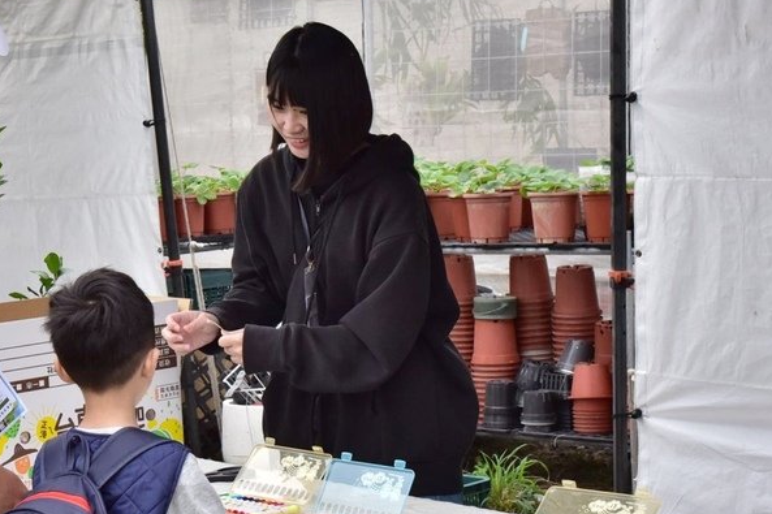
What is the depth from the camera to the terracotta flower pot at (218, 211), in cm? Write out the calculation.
Edges: (220, 194), (220, 236)
Actual size across the line of sight ≈ 17.8 cm
Apparent size = 236 − 194 = 42 px
Focal length ≈ 1390 px
Depth = focal length × actual size / apparent size = 1390 × 17.8 / 42 = 589.1 cm
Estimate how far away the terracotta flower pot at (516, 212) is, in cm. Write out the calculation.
Edges: (515, 186), (517, 232)
Actual size across the line of sight ≈ 17.0 cm
Apparent size = √((517 − 515)² + (232 − 186)²) = 46 px
Depth = focal length × actual size / apparent size = 1390 × 17.0 / 46 = 513.7 cm
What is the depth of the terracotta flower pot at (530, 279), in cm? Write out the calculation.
Edges: (530, 253), (530, 299)
Actual size across the line of sight ≈ 16.7 cm
Apparent size = 299 − 253 = 46 px
Depth = focal length × actual size / apparent size = 1390 × 16.7 / 46 = 504.6 cm
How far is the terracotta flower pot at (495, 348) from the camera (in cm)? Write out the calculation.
Edges: (496, 320), (496, 377)
Actual size across the line of sight ≈ 21.2 cm
Apparent size = 377 − 320 = 57 px
Depth = focal length × actual size / apparent size = 1390 × 21.2 / 57 = 517.0 cm
